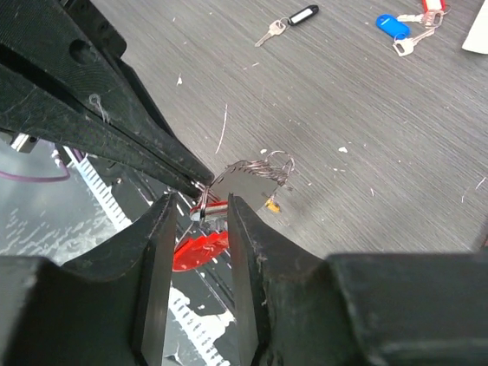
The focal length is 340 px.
the blue-tagged key sideways distance from gripper ... right: 0.248 m
fingertip plane to the blue-tagged key ... 0.356 m
